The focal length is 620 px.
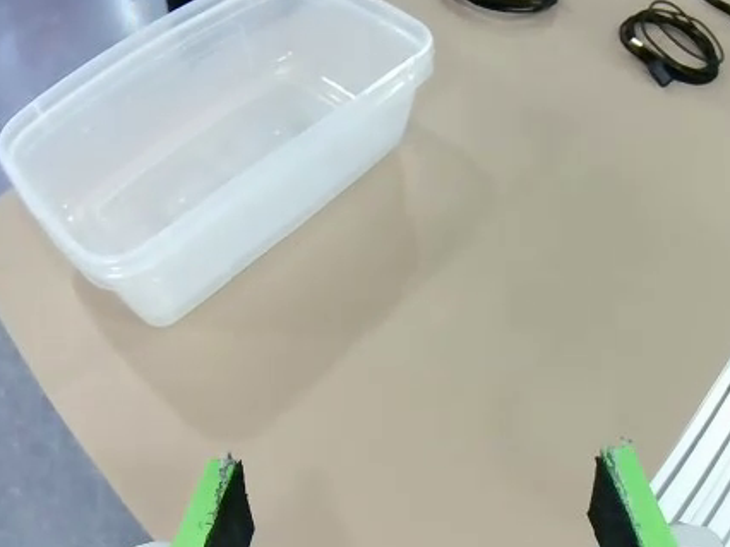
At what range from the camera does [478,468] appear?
41.4 cm

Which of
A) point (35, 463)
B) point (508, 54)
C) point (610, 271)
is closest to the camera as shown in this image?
point (610, 271)

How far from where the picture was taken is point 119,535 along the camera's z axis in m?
1.196

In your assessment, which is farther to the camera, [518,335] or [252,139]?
[252,139]

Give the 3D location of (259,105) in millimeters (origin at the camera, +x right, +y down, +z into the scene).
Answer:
(-105, -166, 594)

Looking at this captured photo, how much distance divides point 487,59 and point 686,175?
250mm

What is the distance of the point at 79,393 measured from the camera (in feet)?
1.445

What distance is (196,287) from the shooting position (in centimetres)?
45.3

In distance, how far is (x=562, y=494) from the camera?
40.3 centimetres

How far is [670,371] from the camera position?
0.454 m

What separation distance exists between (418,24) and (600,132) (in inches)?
9.16

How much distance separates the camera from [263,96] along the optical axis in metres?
0.602

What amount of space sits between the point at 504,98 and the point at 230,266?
33.6 cm

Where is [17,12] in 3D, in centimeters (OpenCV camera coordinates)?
(-154.2, -115.5, 228.0)

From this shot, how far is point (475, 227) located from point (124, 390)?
316mm

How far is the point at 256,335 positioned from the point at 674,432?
332mm

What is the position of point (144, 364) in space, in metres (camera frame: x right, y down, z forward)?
(-0.170, 0.068, 0.455)

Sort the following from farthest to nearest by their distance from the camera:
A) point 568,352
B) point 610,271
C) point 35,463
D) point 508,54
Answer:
1. point 35,463
2. point 508,54
3. point 610,271
4. point 568,352

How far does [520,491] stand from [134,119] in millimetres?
454

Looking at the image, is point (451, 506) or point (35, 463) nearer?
point (451, 506)

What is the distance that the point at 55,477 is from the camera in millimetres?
1260

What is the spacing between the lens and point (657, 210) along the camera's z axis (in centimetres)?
54.4

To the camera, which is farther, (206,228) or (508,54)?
(508,54)
